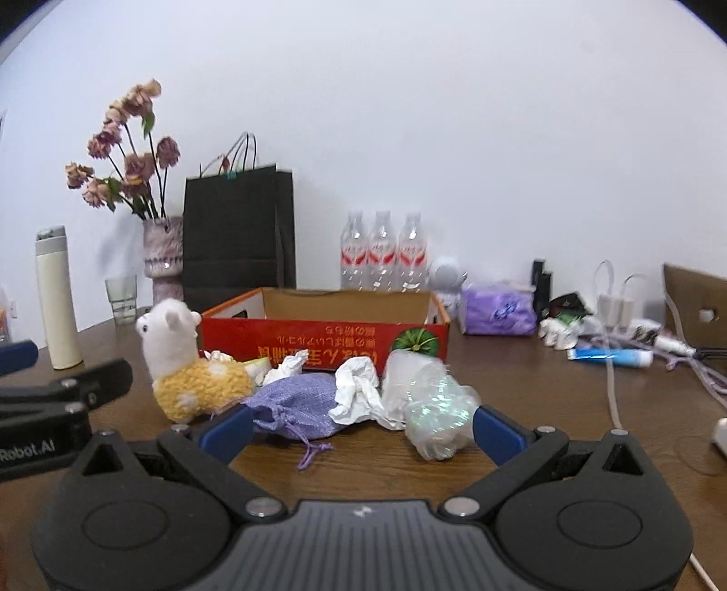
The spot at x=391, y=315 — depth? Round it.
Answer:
0.61 metres
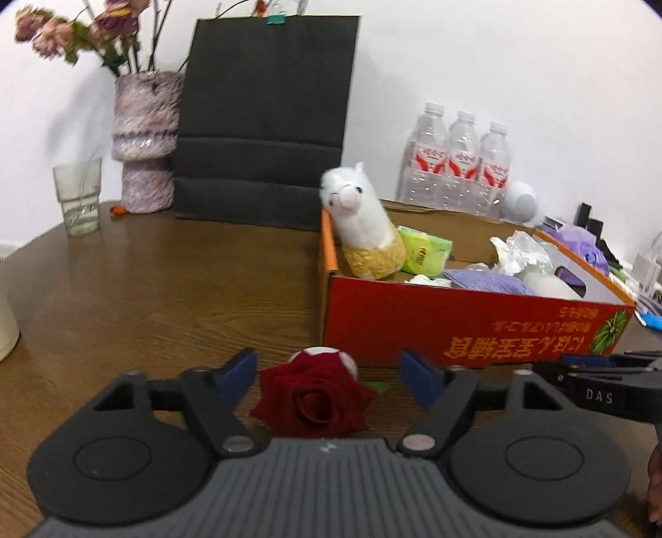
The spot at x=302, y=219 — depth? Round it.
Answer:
0.43 metres
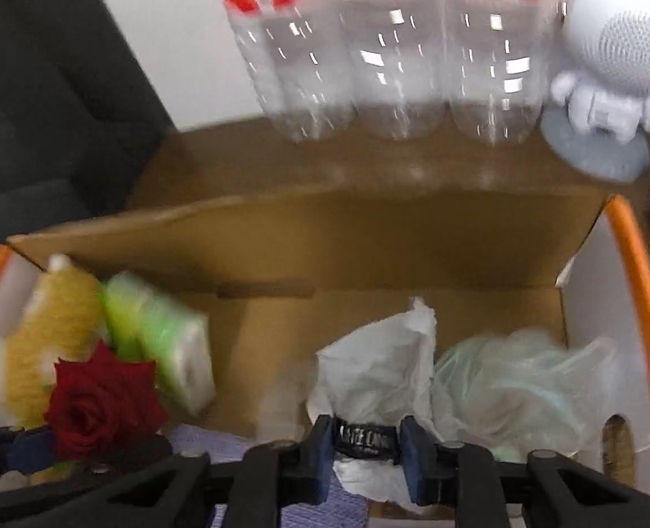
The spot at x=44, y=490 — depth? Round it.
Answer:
0.09 metres
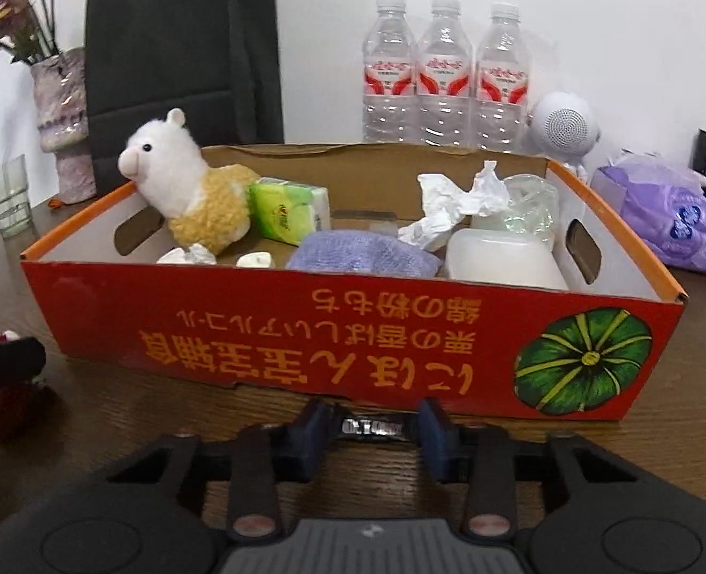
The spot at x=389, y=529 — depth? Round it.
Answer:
0.05 metres
